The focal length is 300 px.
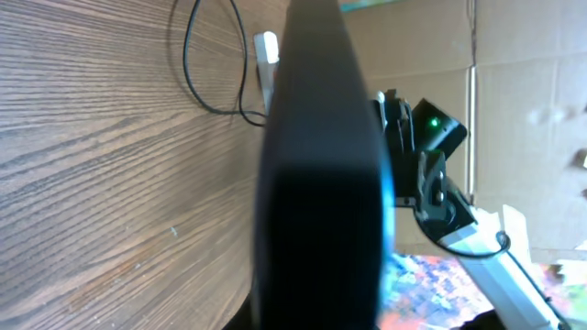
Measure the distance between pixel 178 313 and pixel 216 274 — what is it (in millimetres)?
80

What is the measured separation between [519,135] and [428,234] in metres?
0.65

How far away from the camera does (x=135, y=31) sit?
31.0 centimetres

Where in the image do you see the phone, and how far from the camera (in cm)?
(321, 184), 4.5 cm

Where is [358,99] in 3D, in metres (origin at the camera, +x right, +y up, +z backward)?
(0.012, 0.012, -0.056)

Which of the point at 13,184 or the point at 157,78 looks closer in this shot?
the point at 13,184

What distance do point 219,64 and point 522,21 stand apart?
2.640 ft

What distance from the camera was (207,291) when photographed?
402mm

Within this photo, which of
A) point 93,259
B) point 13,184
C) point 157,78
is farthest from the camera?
point 157,78

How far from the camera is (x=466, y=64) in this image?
827mm

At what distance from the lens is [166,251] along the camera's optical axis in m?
0.34

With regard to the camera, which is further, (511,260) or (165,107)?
(511,260)

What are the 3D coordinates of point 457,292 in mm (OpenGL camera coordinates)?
(565, -442, -1025)

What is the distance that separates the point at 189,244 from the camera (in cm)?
37.3

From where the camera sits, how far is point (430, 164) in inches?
10.89

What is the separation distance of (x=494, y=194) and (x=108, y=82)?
3.259ft

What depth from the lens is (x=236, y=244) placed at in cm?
47.2

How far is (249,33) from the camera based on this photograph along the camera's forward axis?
0.54 m
